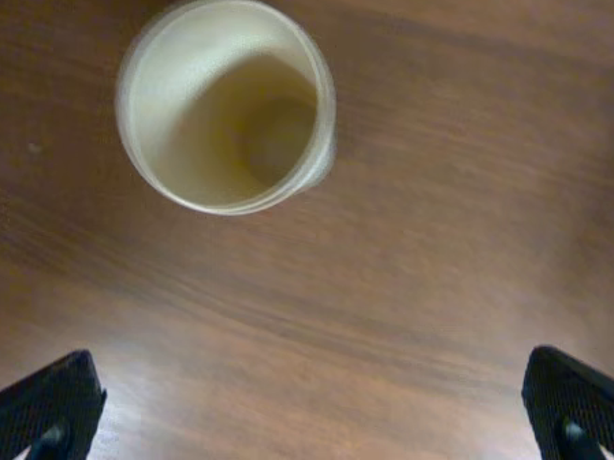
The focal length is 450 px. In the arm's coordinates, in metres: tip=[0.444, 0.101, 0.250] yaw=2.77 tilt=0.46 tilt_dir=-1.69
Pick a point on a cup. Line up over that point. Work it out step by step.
Cup: pixel (265, 146)
Where the gripper would land: (354, 253)
Gap right in the picture ~ -0.073 m
Gap up in the picture ~ 0.085 m
Picture right, in the arm's axes = (cos(yaw), sin(yaw)) = (cos(2.77), sin(2.77)) = (-0.932, 0.363)
Picture up, in the arm's axes = (-sin(yaw), cos(yaw)) = (-0.363, -0.932)
Move = gap right * picture right + gap up * picture up = -0.073 * (-0.932, 0.363) + 0.085 * (-0.363, -0.932) = (0.037, -0.106) m
New position = tip + move = (0.444, 0.101) + (0.037, -0.106) = (0.481, -0.005) m
Length of the move = sqrt(0.037**2 + (-0.106)**2) = 0.112 m
Lined up before the move (within 0.02 m)? 0.112 >= 0.02, so no
